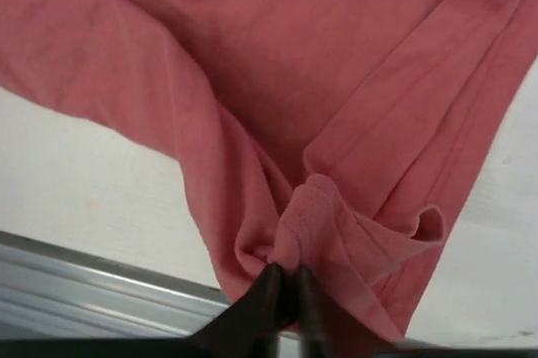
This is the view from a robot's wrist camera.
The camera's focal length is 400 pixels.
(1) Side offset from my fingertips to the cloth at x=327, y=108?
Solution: Close to 2.2 cm right.
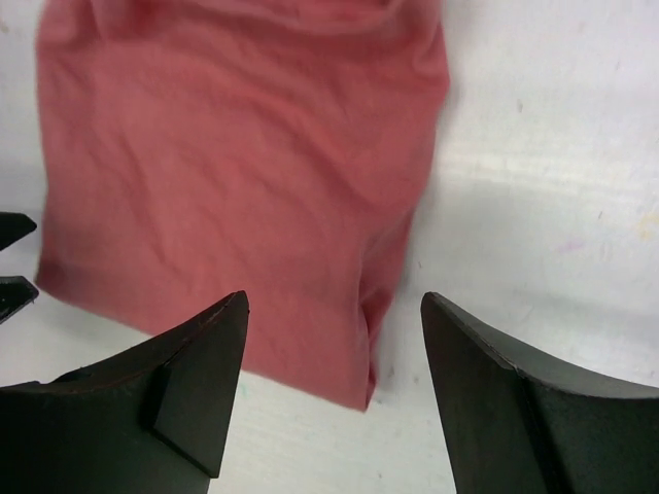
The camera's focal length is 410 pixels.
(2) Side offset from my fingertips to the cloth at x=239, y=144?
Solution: Close to 5.9 cm left.
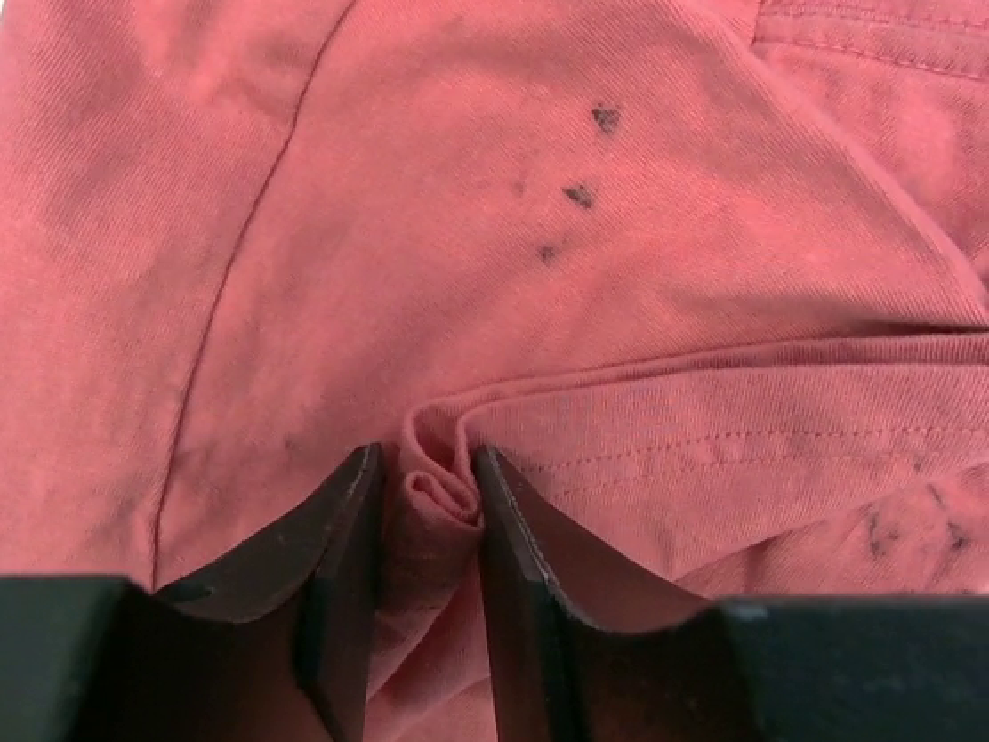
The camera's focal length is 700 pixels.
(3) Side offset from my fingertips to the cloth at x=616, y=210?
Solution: Close to 3.9 cm right.
